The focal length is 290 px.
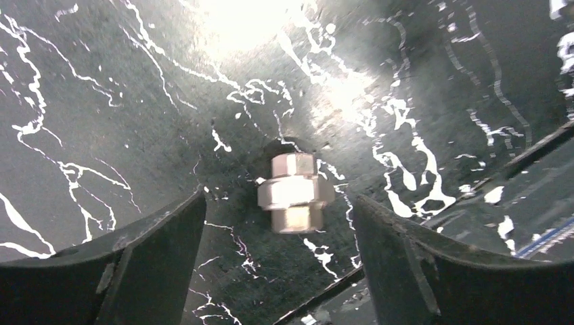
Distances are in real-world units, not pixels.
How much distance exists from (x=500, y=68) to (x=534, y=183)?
3.62 inches

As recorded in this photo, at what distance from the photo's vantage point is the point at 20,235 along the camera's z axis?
0.18 m

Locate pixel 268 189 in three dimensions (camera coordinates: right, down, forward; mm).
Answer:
(-8, 14, 175)

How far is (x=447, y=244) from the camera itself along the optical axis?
83 millimetres

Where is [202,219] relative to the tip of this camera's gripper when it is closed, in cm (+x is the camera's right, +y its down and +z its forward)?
(-3.9, 1.1, 0.5)

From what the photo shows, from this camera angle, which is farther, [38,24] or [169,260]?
[38,24]

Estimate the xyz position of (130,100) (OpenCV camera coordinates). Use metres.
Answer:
(-0.085, -0.036, 0.164)

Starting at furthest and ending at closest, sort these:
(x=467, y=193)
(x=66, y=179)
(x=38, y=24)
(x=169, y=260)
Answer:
(x=467, y=193) → (x=66, y=179) → (x=38, y=24) → (x=169, y=260)

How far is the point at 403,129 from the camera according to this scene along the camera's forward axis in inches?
7.30

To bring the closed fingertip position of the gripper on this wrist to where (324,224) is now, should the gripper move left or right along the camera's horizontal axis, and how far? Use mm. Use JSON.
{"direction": "right", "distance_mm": 31}

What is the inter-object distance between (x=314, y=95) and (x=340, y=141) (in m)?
0.03

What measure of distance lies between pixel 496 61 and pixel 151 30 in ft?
0.67

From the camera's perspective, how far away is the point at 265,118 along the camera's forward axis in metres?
0.17

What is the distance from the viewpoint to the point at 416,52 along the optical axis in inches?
6.80

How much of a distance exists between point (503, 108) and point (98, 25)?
0.25m

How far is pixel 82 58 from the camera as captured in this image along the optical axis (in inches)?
6.11

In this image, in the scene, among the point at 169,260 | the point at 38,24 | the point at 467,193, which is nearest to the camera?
the point at 169,260

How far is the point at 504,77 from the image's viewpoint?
0.18 m

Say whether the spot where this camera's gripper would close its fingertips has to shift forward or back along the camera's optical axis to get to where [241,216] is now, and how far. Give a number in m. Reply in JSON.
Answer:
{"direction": "forward", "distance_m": 0.041}

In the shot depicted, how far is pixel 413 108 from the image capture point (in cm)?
18.2

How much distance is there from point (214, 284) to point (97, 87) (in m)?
0.14

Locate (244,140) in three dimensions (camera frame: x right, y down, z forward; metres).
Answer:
(-0.022, -0.015, 0.177)

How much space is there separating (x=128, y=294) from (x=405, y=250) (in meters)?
0.08

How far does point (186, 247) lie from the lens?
0.413ft

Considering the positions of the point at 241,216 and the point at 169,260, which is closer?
the point at 169,260

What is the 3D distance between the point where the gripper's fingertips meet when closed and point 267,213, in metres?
0.04
